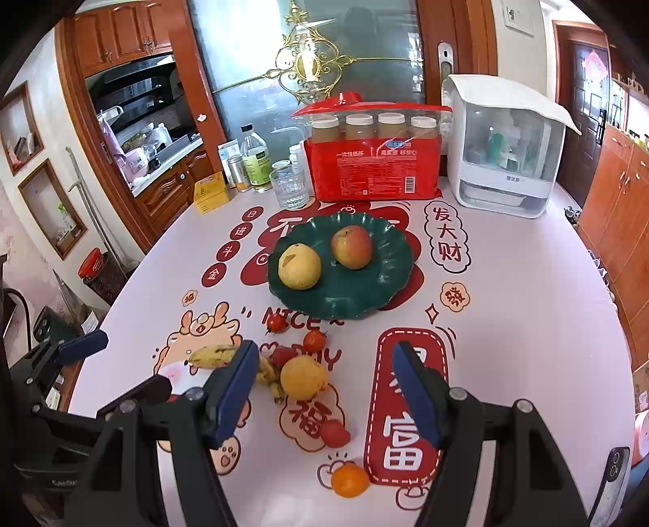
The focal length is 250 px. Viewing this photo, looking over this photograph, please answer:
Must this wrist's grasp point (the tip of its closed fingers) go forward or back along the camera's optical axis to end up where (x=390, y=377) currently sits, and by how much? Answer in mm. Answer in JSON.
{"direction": "forward", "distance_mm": 153}

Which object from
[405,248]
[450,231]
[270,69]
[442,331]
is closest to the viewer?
[442,331]

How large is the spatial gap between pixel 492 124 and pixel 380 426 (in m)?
0.539

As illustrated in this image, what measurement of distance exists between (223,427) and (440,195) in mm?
599

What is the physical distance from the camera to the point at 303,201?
560mm

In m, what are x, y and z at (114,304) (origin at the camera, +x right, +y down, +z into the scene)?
(-0.536, 0.065, 0.457)

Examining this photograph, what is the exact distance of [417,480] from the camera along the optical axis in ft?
0.626

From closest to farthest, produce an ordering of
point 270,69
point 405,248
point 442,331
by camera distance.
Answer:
point 442,331
point 405,248
point 270,69

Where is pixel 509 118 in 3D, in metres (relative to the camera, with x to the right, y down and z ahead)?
(0.353, -0.310, 0.300)

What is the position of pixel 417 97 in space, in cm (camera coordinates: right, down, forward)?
(23.4, -46.2, 47.1)

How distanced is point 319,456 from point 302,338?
0.163m

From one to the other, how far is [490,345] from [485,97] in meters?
0.418

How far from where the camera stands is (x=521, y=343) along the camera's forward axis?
0.874 feet

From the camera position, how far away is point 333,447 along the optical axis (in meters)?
0.223

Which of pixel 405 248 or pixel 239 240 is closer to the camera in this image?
pixel 405 248

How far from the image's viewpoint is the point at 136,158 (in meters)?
1.033

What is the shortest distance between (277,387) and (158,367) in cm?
22.9

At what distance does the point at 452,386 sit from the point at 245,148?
68.7 centimetres

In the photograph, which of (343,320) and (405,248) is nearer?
(343,320)

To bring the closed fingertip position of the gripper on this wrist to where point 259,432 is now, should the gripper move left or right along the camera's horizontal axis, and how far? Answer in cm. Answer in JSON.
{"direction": "left", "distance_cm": 8.3}

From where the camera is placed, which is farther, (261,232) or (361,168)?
(261,232)

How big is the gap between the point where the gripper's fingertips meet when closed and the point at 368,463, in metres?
0.195

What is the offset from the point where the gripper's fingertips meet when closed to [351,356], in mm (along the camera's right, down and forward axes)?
(32, 64, 180)

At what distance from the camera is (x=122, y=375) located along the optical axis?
0.324 meters

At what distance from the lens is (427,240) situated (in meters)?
0.429

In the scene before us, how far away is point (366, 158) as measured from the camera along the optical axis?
449mm

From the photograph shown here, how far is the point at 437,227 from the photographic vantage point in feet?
1.468
